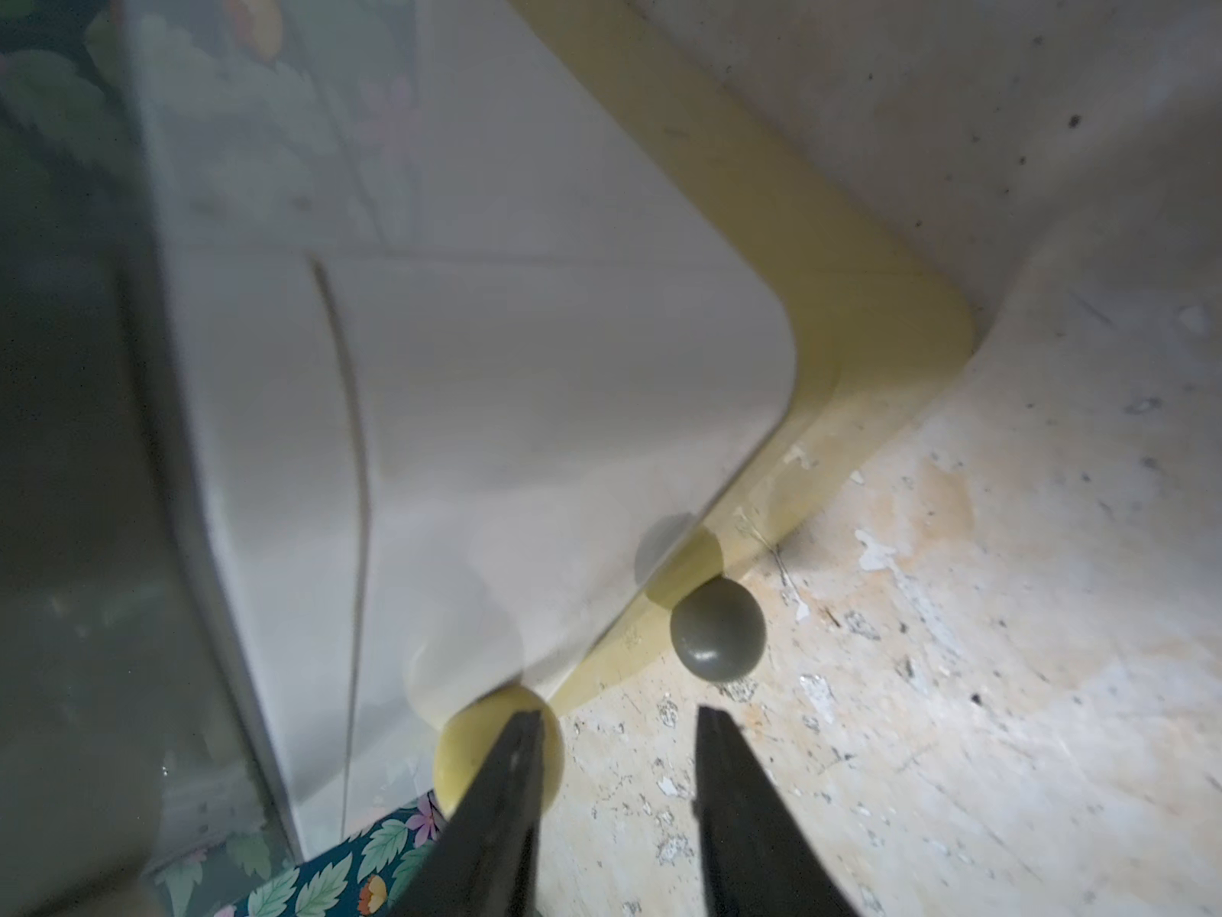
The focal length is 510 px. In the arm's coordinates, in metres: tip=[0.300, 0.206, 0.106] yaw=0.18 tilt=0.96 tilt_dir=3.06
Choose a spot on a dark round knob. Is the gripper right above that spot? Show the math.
Dark round knob: pixel (720, 616)
Spot straight below the gripper: (877, 582)
Offset right in the image: about -0.023 m
Offset up in the image: about -0.007 m
Image right, in the arm's axes = (cos(yaw), sin(yaw)) = (cos(0.18), sin(0.18)) = (0.984, 0.179)
Image up, in the arm's axes = (-sin(yaw), cos(yaw)) = (-0.179, 0.984)
Move = offset right * image right + offset up * image up = -0.023 * (0.984, 0.179) + (-0.007) * (-0.179, 0.984) = (-0.021, -0.011) m
Target = tip + move = (0.300, 0.206) + (-0.021, -0.011) = (0.279, 0.195) m
Length of the move = sqrt((-0.021)^2 + (-0.011)^2) = 0.024 m
Lined up (within 0.02 m)? 0.024 >= 0.02, so no
